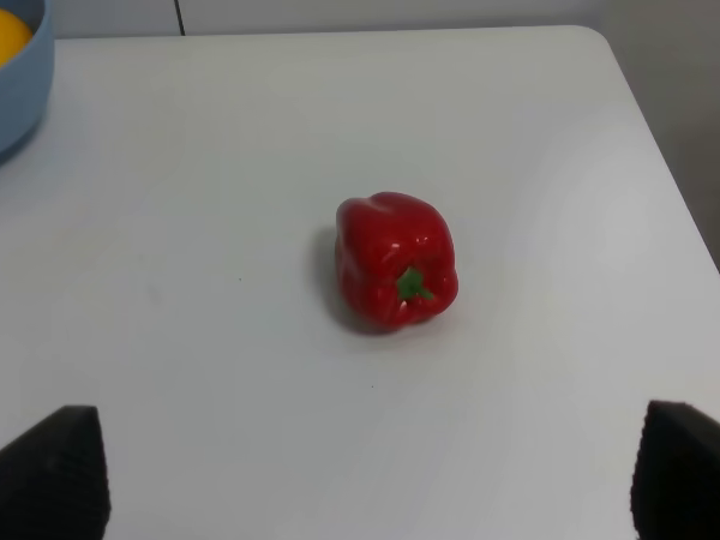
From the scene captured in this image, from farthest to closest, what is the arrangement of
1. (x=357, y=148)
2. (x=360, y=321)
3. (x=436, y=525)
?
(x=357, y=148), (x=360, y=321), (x=436, y=525)

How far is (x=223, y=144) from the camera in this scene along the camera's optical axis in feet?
1.881

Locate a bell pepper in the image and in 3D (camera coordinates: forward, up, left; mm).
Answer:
(395, 259), at (419, 6, -21)

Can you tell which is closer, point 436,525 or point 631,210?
point 436,525

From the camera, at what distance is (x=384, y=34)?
2.226 ft

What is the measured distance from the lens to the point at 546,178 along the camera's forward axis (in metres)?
0.554

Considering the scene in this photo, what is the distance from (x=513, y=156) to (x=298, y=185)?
170mm

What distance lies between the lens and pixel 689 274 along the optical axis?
490 mm

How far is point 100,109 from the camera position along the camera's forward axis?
600mm

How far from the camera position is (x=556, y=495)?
1.276 ft

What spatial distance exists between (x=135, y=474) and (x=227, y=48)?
41.0 centimetres

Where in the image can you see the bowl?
(6, 88)

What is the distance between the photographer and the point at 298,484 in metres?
0.392

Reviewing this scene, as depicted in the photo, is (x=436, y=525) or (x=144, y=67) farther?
(x=144, y=67)

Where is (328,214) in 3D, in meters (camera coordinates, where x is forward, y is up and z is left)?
(0.525, 0.041, 0.023)

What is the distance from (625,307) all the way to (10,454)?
1.426 feet

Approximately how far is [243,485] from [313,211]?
210 millimetres

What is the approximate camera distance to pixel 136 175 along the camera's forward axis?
1.799ft

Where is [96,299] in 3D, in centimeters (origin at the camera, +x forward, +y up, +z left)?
(47.1, -1.9, 17.1)
